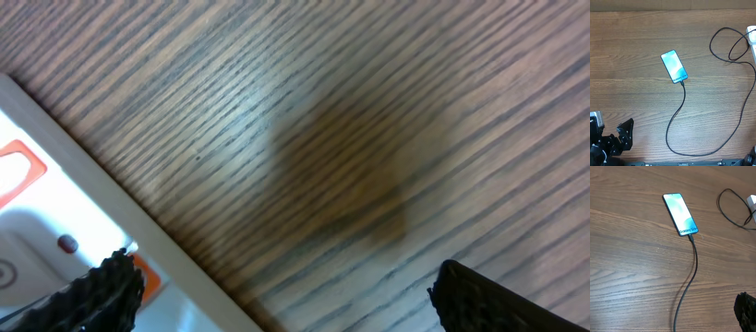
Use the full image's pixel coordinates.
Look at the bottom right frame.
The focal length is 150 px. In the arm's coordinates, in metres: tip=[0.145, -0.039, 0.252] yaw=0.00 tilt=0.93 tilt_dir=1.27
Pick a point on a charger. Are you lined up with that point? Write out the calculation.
Charger: pixel (696, 262)
Going straight down, the gripper lands at: (609, 311)
Offset right in the image ≈ 0.232 m
Offset up in the image ≈ 0.139 m
Image right, in the arm's axes = (cos(yaw), sin(yaw)) = (cos(0.00), sin(0.00)) = (1.000, 0.000)
Image up, in the arm's axes = (-sin(yaw), cos(yaw)) = (0.000, 1.000)
Move = offset right × image right + offset up × image up = 0.232 × (1.000, 0.000) + 0.139 × (0.000, 1.000) = (0.232, 0.139) m
Target = tip + move = (0.145, -0.039) + (0.232, 0.139) = (0.377, 0.100) m
Length of the move = √(0.232² + 0.139²) = 0.270 m
Lined up (within 0.02 m)? 0.270 ≥ 0.02, so no
